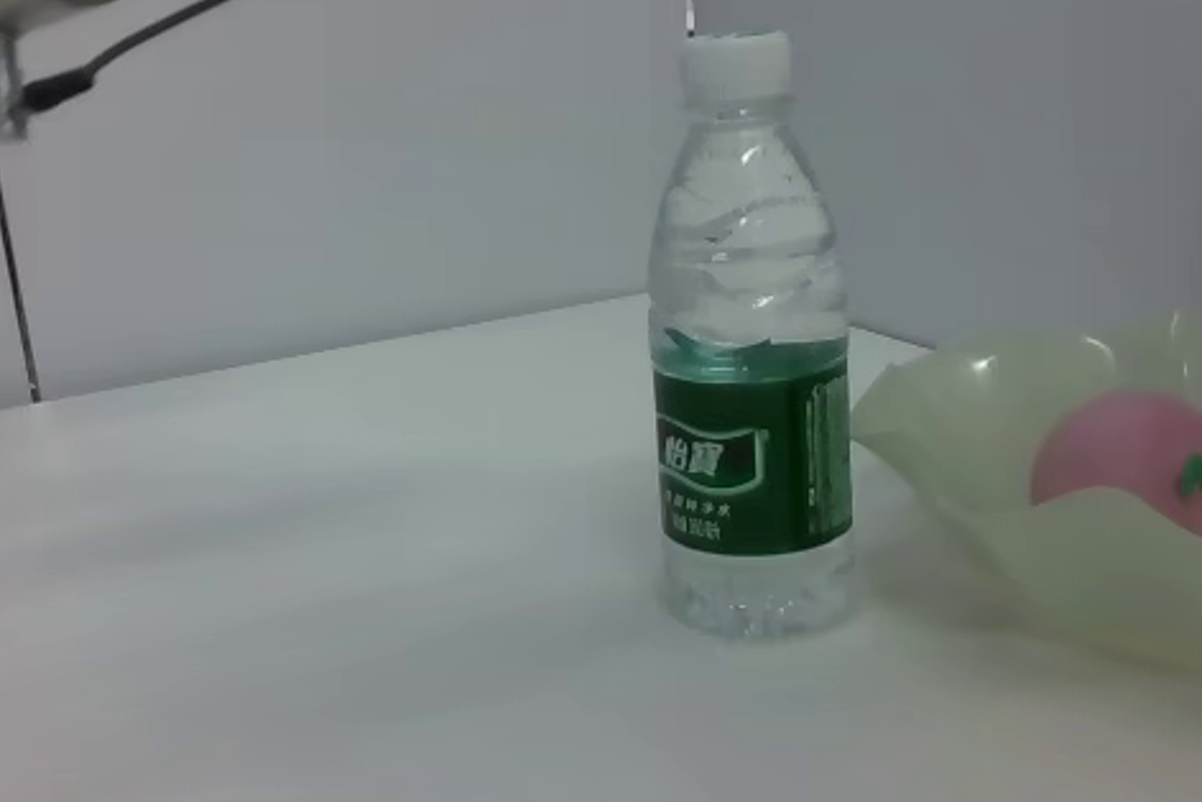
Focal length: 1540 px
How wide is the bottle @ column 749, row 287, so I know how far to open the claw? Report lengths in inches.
2.2 inches.
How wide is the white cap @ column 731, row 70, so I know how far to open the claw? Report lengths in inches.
0.7 inches.
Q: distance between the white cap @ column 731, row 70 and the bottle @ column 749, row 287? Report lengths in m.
0.061 metres.
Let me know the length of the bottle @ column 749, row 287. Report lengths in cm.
17.7 centimetres.
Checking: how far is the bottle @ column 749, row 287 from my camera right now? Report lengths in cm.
44.0 centimetres.
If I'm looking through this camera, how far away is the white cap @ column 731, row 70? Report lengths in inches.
17.0 inches.
